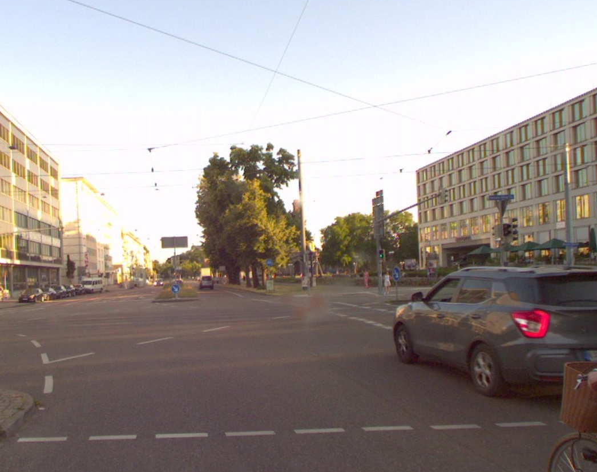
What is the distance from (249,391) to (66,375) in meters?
3.26

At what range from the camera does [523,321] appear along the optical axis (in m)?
6.86

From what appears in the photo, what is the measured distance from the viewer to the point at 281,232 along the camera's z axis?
179 ft

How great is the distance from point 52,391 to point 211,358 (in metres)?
3.62

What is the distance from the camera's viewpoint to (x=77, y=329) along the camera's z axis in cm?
1670

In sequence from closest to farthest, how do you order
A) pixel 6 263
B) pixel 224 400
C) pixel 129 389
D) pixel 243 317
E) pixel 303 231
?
pixel 224 400, pixel 129 389, pixel 243 317, pixel 303 231, pixel 6 263

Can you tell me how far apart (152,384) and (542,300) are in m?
5.04

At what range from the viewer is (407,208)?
36.9 m

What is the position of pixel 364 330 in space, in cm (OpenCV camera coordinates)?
(160, 243, 1497)

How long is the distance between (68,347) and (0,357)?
1654 millimetres

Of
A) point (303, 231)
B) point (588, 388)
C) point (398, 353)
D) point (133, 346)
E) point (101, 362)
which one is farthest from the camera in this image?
point (303, 231)

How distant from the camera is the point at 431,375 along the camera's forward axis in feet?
28.9

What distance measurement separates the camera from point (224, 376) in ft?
27.9

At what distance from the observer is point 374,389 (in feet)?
25.3

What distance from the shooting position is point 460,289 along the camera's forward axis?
8927mm

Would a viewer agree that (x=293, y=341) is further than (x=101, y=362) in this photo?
Yes

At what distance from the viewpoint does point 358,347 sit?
11.9 m

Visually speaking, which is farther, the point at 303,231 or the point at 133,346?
the point at 303,231

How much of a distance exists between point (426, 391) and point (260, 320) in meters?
10.7

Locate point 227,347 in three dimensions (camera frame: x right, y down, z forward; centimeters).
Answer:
(-156, 236, 1172)

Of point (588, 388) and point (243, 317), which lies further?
point (243, 317)

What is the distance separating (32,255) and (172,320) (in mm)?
61464

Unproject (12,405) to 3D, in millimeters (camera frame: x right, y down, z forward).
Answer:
(-3335, 1962, 5854)
